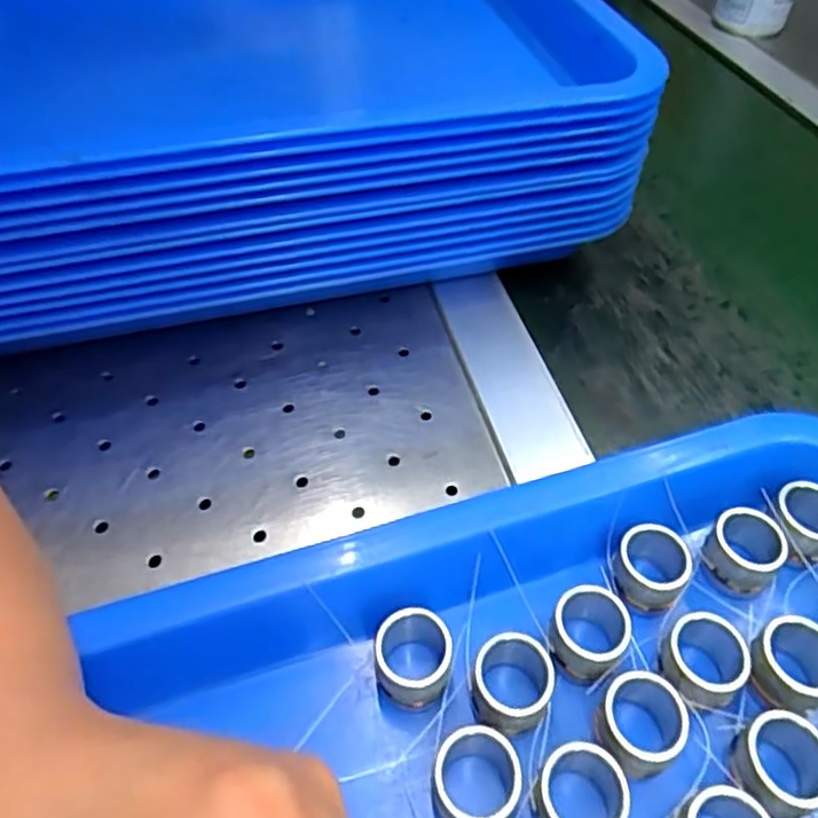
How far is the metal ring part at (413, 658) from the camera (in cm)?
23.6
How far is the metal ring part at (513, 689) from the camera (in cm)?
23.0
